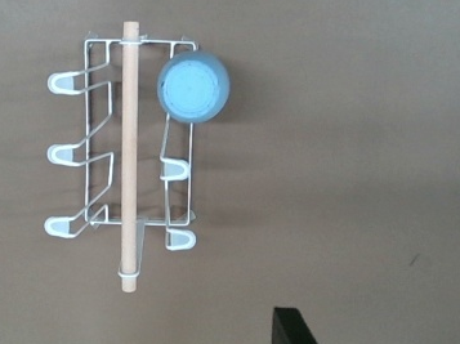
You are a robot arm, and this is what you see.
Q: width of the cup seen at (193, 86)?
A: Approx. 6.6 centimetres
Q: Give the depth of the holder seen at (126, 151) relative to the camera.
A: Approx. 45.2 centimetres
Q: Quick one: depth of the cup seen at (193, 86)?
A: Approx. 44.8 centimetres
Q: How distant is the holder seen at (126, 151) from the cup seen at (193, 86)?
A: Approx. 8.3 centimetres
